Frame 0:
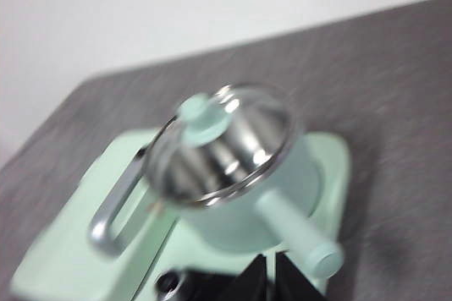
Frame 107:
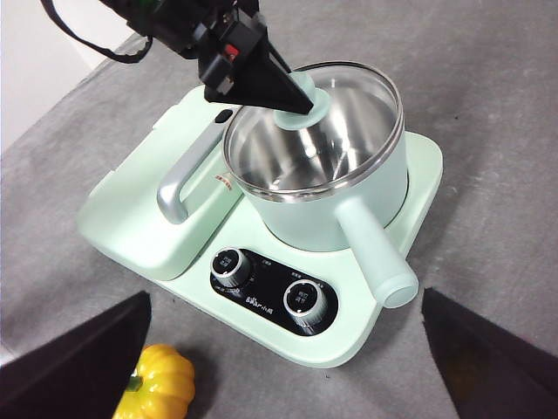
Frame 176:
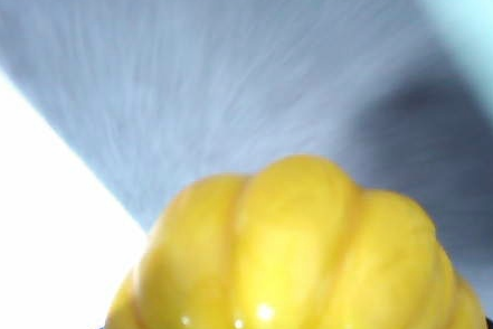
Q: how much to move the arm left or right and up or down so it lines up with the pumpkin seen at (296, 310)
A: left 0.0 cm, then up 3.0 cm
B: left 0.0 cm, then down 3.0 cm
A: A
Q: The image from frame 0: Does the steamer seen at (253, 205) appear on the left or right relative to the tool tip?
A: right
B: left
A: B
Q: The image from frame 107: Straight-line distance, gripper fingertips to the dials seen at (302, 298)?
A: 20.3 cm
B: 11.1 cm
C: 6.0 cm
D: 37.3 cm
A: A
